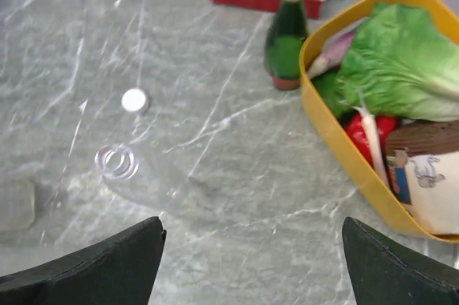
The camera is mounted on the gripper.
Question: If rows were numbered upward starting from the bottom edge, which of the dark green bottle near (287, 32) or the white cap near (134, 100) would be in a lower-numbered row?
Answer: The white cap

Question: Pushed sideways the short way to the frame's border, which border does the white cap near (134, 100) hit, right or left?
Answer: Left

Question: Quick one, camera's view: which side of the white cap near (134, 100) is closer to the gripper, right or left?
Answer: Right

